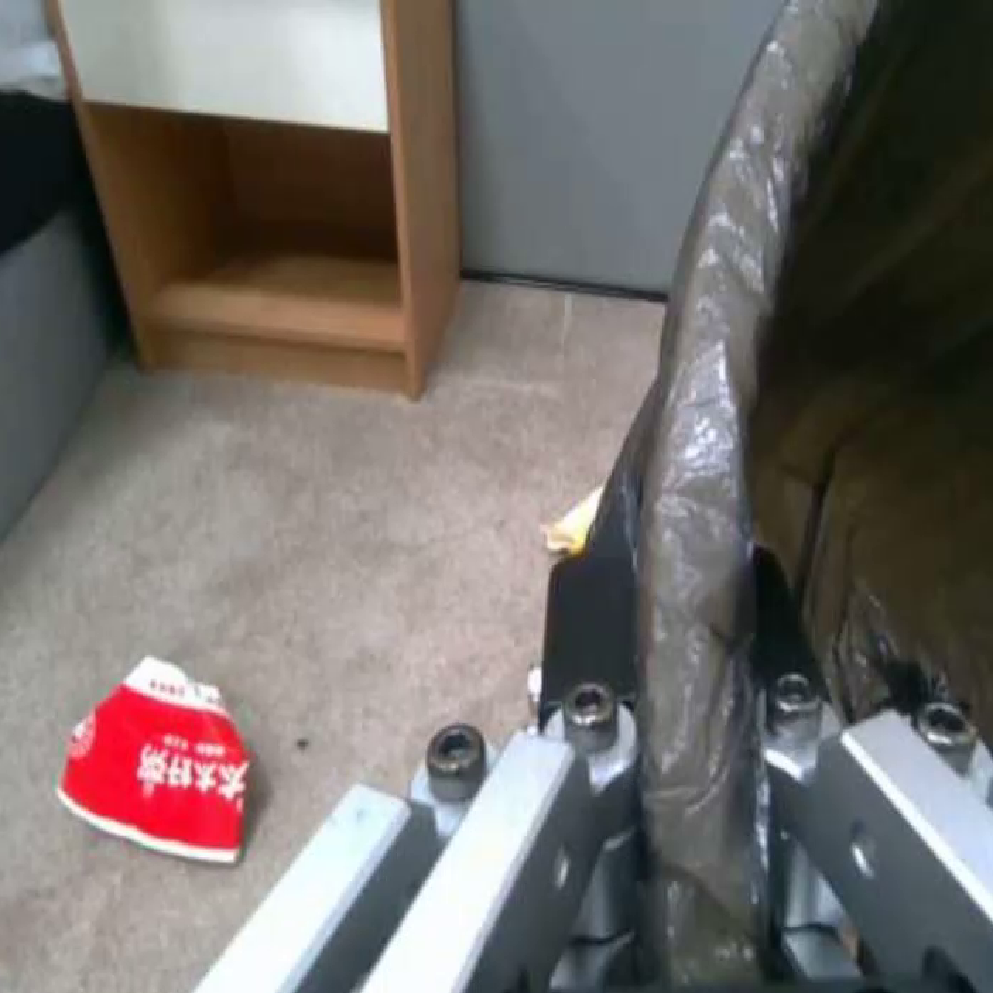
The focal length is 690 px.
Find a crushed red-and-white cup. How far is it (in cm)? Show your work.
Location: (161, 777)
Endpoints: (76, 726), (248, 787)
Apparent size = sqrt((248 - 76)^2 + (787 - 726)^2) = 182 px
Real size ≈ 15.2 cm
Distance = focal length * real size / apparent size = 690 * 15.2 / 182 = 57.6 cm
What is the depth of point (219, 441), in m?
0.893
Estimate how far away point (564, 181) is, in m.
1.142
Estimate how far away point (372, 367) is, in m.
0.989
